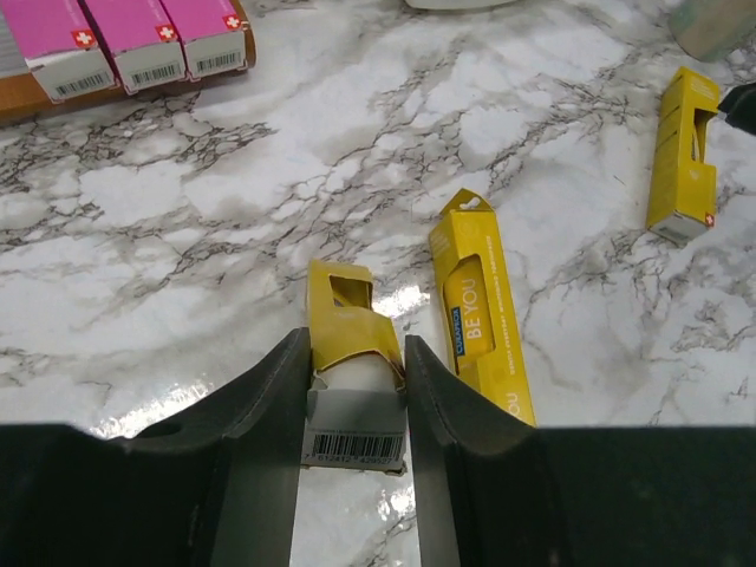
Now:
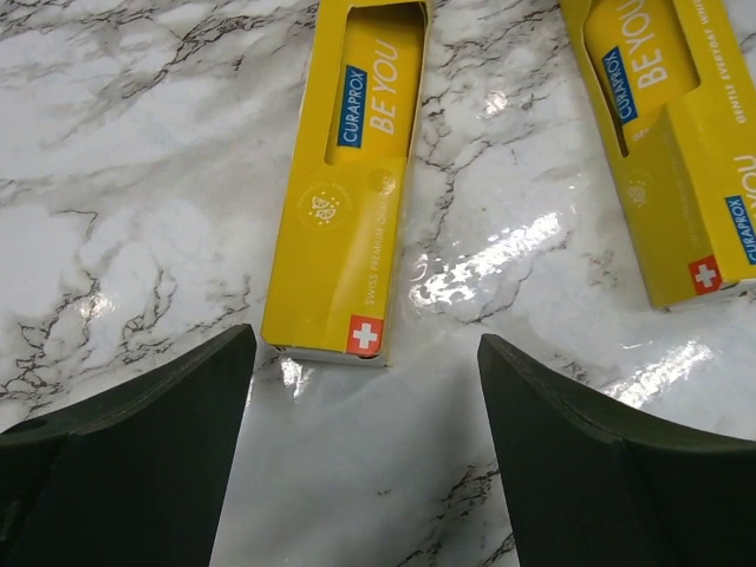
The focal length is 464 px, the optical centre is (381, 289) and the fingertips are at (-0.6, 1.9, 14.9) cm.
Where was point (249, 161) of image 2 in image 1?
[224, 353]
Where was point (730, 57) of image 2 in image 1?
[511, 334]
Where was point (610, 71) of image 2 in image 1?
[454, 320]
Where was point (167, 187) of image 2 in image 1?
[163, 368]
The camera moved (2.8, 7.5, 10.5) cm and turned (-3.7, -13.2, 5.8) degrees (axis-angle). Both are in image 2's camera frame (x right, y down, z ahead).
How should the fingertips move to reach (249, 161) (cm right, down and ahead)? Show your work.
Match in image 1: (224, 353)
Lens distortion: small
Corrected for the turn = (224, 353) rotated by (3.7, 13.2, -5.8) degrees = (342, 330)
Parallax in y = 330 - 161 = 169 px
Pixels from centre = 330 - 289 = 41 px
Depth = (focal length × move down - pixels from centre × move ahead) / parallax = (464 × 7.5 - 41 × 10.5) / 169 = (3480 - 430.5) / 169 = 3049.5 / 169 = 18.0 cm
Right of the camera = (x - centre x) × depth / focal length = (249 - 381) × 18.0 / 464 = -5.1 cm
Down from the camera = (y - centre y) × depth / focal length = (161 - 289) × 18.0 / 464 = -5.0 cm
From the fingertips = (right, down, depth) - fingertips = (-5.1, -5.0, 18.0) - (-0.6, 1.9, 14.9) = (-4.5, -6.9, 3.1) cm
If I closed now, would that point be between the fingertips? no
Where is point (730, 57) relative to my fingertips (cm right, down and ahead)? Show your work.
Match in image 1: (511, 334)
Lens distortion: small
Corrected for the turn = (511, 334) rotated by (3.7, 13.2, -5.8) degrees = (639, 286)
Parallax in y = 286 - 57 = 229 px
Pixels from centre = 286 - 289 = -3 px
Depth = (focal length × move down - pixels from centre × move ahead) / parallax = (464 × 7.5 - (-3) × 10.5) / 229 = (3480 - (-31.5)) / 229 = 3511.5 / 229 = 15.3 cm
Right of the camera ≈ 11.7 cm
Down from the camera ≈ -7.7 cm
From the fingertips = (right, down, depth) - fingertips = (11.7, -7.7, 15.3) - (-0.6, 1.9, 14.9) = (12.3, -9.6, 0.4) cm
If I closed now, would that point be between the fingertips? no
